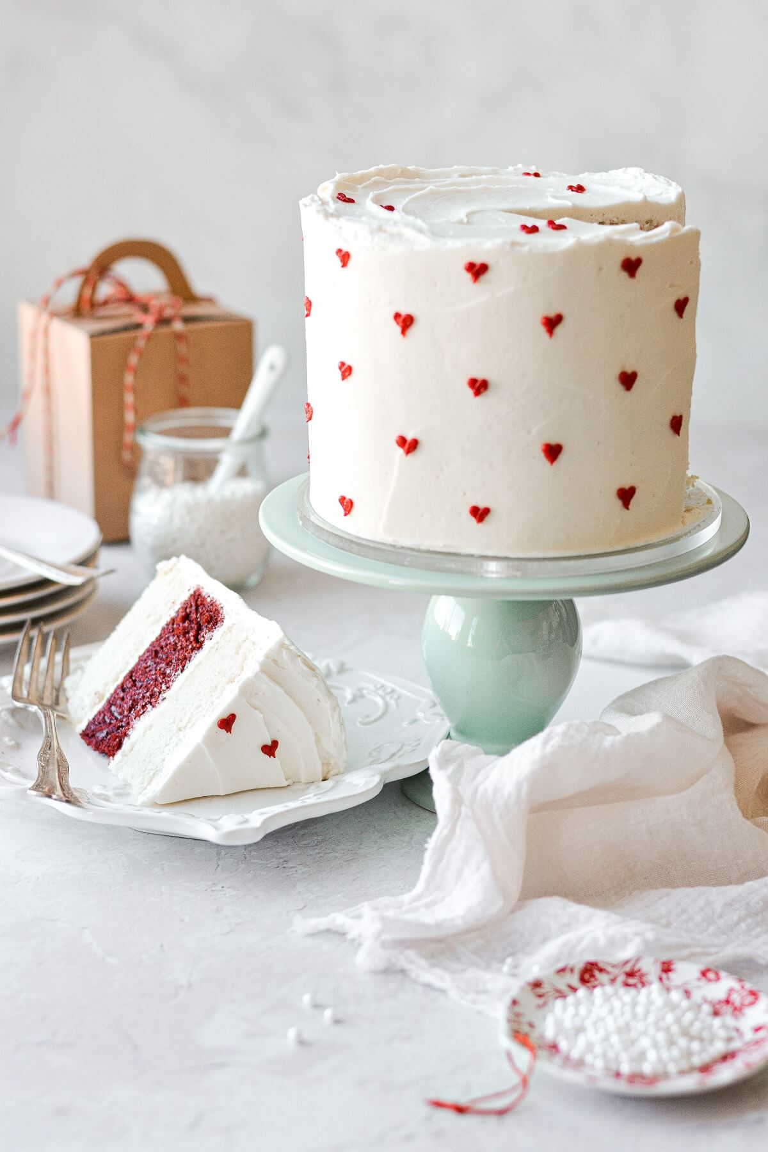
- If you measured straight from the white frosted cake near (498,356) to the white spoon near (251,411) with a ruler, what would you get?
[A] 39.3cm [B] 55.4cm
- [A]
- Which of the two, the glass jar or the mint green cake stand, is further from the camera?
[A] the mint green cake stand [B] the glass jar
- [B]
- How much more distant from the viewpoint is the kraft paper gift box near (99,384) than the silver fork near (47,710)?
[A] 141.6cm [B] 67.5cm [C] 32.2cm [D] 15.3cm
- [C]
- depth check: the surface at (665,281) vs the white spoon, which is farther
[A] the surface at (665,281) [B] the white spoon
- [B]
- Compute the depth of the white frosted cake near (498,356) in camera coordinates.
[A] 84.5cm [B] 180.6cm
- [A]
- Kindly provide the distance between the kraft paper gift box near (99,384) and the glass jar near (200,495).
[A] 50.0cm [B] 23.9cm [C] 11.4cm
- [C]
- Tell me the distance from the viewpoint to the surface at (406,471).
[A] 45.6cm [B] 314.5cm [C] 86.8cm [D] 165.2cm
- [C]
